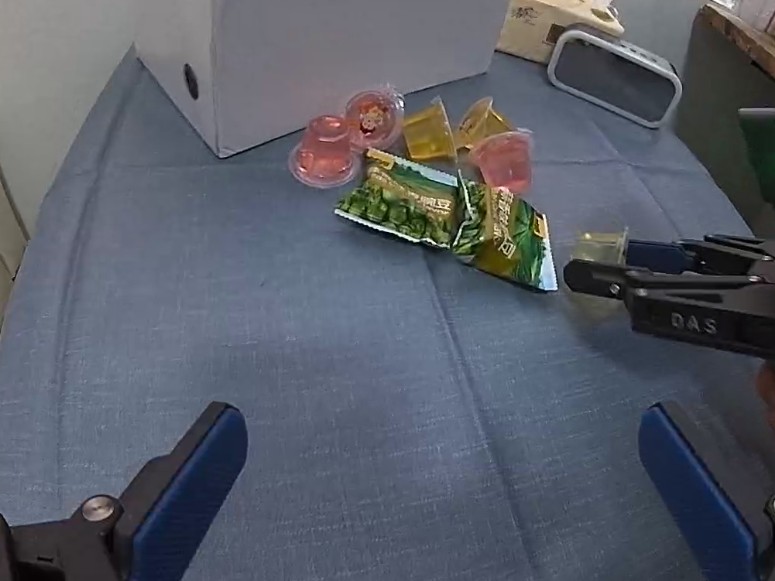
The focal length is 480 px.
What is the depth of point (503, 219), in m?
0.273
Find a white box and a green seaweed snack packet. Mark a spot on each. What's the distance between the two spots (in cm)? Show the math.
White box: pixel (263, 23), depth ≈ 23.8 cm
Green seaweed snack packet: pixel (401, 198), depth ≈ 26.6 cm
Offset across the image ≈ 13.2 cm
Depth offset = 26.6 − 23.8 = 2.8 cm
Straight-line distance = √(offset across the image² + depth offset²) = √(13.2² + 2.8²) = 13.5 cm
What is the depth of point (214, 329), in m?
0.210
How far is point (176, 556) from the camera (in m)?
0.067
